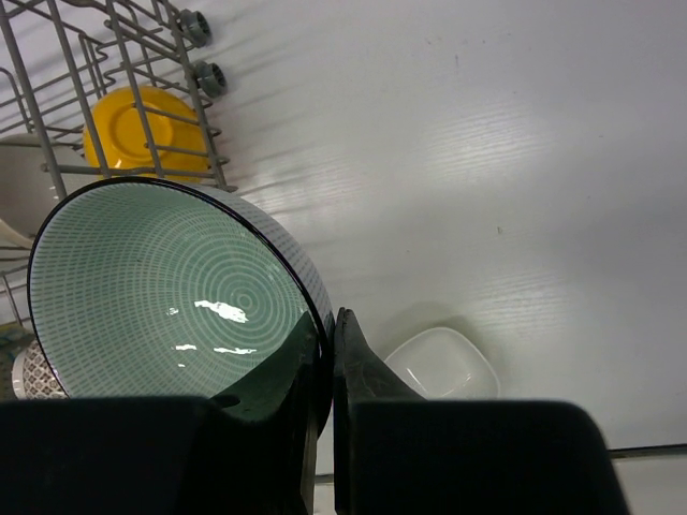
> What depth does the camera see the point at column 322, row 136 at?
Maybe 0.427 m.
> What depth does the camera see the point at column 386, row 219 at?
Maybe 0.429 m.
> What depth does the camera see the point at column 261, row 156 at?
Maybe 0.443 m.
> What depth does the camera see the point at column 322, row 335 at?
Maybe 0.116 m.
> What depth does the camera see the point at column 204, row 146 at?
Maybe 0.396 m.
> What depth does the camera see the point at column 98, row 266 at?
Maybe 0.159 m.
